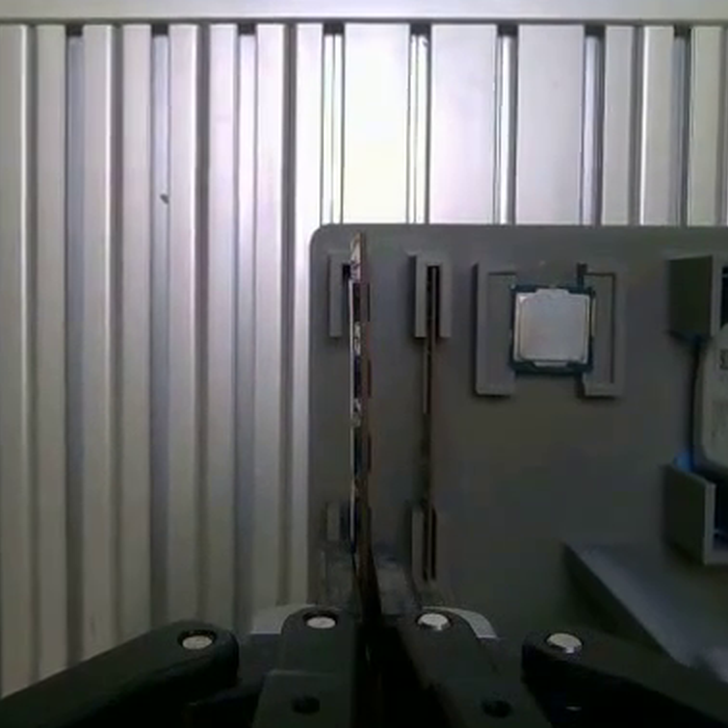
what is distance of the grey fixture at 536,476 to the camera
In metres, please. Depth: 0.341 m.
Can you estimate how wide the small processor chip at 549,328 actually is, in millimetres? Probably around 33 mm.
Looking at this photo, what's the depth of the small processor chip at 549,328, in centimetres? 32.6 cm or so.
